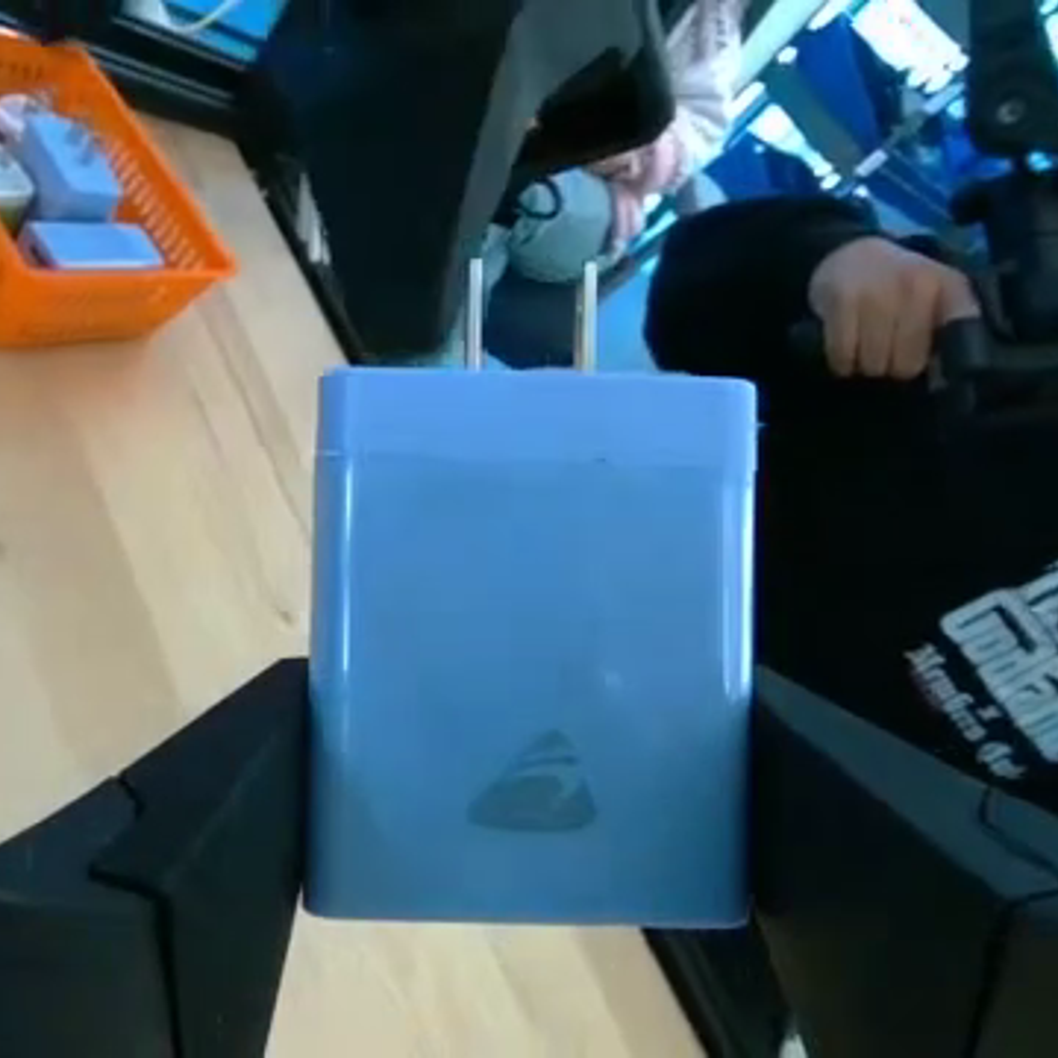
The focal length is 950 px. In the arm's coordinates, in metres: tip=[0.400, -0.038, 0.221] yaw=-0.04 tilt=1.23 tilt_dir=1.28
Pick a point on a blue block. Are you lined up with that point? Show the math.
Blue block: pixel (536, 648)
Where the gripper would land if it went straight down: (514, 704)
Error right in the picture: about -0.009 m (measured in the arm's xy plane; from this camera angle, the point appears right of the landing spot)
Error up in the picture: about -0.005 m (measured in the arm's xy plane; from this camera angle, the point appears above the landing spot)
Picture right, in the arm's axes = (cos(yaw), sin(yaw)) = (cos(-0.04), sin(-0.04)) = (0.999, -0.040)
Picture up, in the arm's axes = (-sin(yaw), cos(yaw)) = (0.040, 0.999)
Move = error right * picture right + error up * picture up = -0.009 * (0.999, -0.040) + (-0.005) * (0.040, 0.999) = (-0.009, -0.005) m
Goal = tip + move = (0.400, -0.038) + (-0.009, -0.005) = (0.391, -0.043) m
Length of the move = sqrt((-0.009)^2 + (-0.005)^2) = 0.010 m
Lined up (within 0.02 m)? 0.010 < 0.02, so yes
